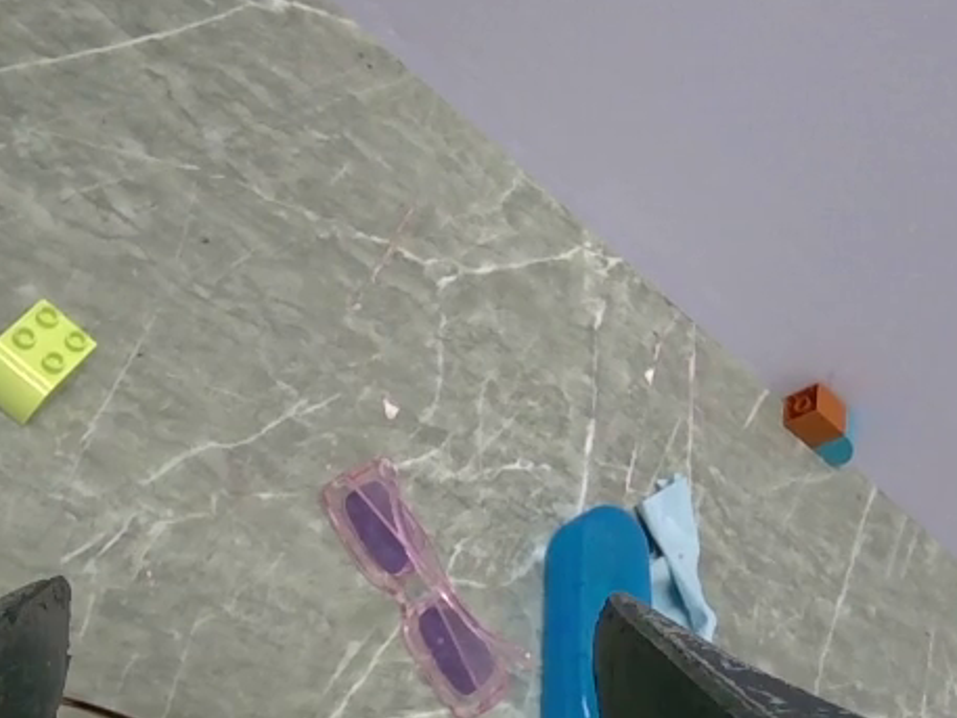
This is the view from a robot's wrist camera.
How far forward, along the gripper's axis, is the lime brick from the tips of the jaws?
8.5 inches

sideways offset the lime brick vs gripper
5.6 inches left

